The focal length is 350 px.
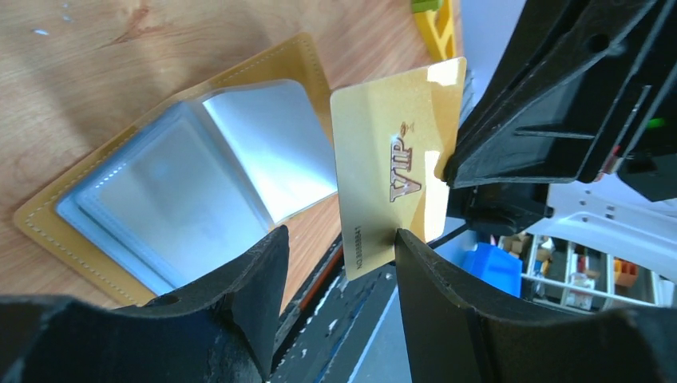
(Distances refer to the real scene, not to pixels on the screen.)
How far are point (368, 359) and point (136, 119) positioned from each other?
0.353 m

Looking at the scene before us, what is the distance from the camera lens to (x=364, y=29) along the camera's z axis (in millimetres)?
310

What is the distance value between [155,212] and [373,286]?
27.3 cm

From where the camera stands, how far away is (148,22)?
15.5 cm

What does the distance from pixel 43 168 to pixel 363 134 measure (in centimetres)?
12.3

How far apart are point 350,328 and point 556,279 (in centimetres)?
480.5

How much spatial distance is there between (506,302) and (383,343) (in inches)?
15.52

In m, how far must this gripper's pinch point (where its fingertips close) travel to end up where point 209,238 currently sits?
0.078

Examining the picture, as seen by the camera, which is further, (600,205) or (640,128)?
(600,205)

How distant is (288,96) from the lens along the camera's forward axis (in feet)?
0.564

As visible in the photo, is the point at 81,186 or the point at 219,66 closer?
the point at 81,186

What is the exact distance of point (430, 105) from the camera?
0.125 m

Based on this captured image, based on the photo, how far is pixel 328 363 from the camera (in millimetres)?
326

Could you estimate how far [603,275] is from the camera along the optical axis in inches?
160.20

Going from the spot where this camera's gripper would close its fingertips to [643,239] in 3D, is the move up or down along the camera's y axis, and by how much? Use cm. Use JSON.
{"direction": "down", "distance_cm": 2.8}

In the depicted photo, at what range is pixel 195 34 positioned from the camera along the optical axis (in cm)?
17.6

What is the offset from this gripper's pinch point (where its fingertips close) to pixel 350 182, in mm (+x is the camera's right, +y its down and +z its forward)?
(3, -22, -28)

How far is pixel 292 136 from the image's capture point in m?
0.187

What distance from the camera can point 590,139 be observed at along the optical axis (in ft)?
0.535

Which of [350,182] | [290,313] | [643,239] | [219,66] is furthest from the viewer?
[643,239]

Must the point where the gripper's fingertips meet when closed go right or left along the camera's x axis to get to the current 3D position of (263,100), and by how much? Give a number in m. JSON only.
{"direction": "left", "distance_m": 0.039}

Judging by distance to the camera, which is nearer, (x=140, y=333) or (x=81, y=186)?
(x=140, y=333)

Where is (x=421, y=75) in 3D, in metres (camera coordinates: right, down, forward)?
(0.026, -0.040, 0.116)

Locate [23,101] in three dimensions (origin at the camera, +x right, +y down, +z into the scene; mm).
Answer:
(-116, -34, 123)

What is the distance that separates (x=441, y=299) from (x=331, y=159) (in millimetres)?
137

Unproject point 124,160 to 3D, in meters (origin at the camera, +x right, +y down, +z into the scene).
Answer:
(-0.092, -0.014, 0.143)

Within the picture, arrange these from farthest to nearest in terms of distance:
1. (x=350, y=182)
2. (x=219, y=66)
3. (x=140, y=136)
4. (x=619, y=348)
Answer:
1. (x=219, y=66)
2. (x=140, y=136)
3. (x=350, y=182)
4. (x=619, y=348)
